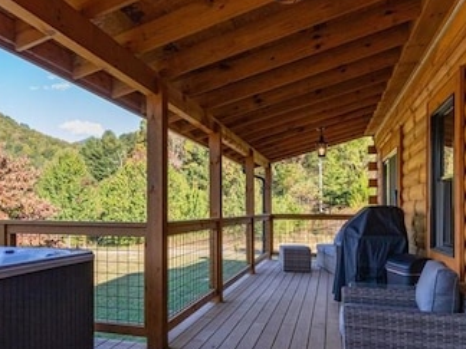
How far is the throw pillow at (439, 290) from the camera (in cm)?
269.1
